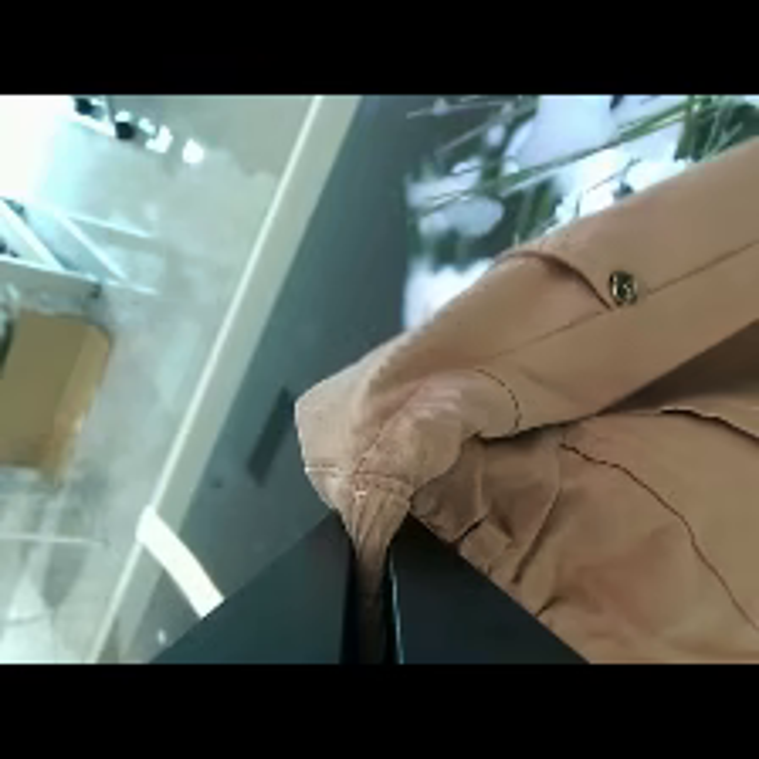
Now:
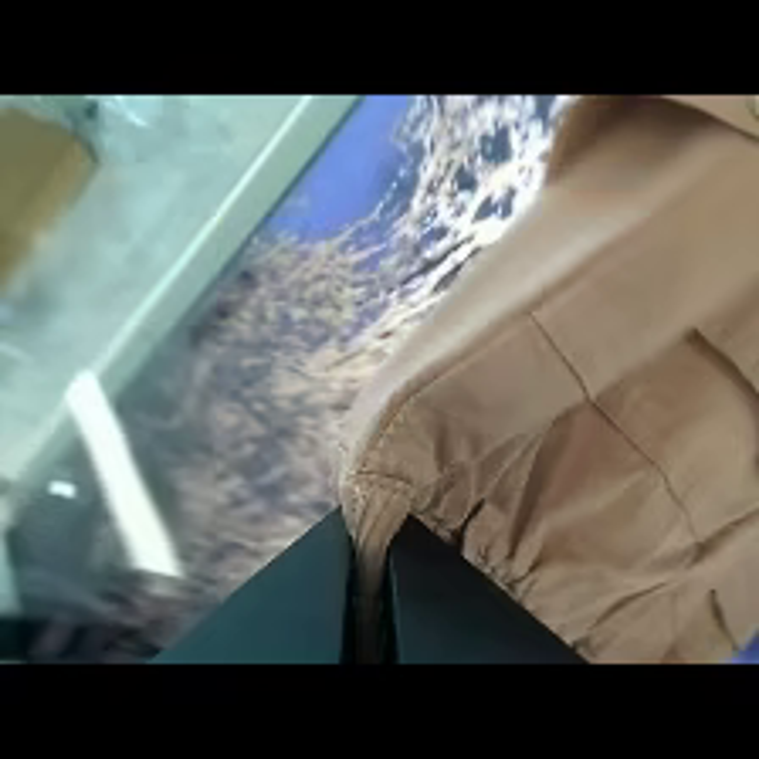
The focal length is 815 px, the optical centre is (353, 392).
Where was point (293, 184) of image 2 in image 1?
[261, 343]
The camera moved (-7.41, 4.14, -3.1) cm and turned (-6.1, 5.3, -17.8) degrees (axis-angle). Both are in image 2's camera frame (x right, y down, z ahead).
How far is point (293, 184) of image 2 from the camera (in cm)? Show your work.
Same point in image 1: (261, 343)
Lens distortion: small
With the camera's turn undone = (261, 343) rotated by (6.1, -5.3, 17.8) degrees = (217, 217)
Shift in x = 217 − 293 = -76 px
Pixels from centre = 217 − 353 = -136 px
Depth = (focal length × move right − pixels from centre × move ahead) / shift = (815 × (-7.41) − (-136) × (-3.1)) / (-76) = (-6039.15 − 421.6) / (-76) = -6460.75 / (-76) = 85.0 cm
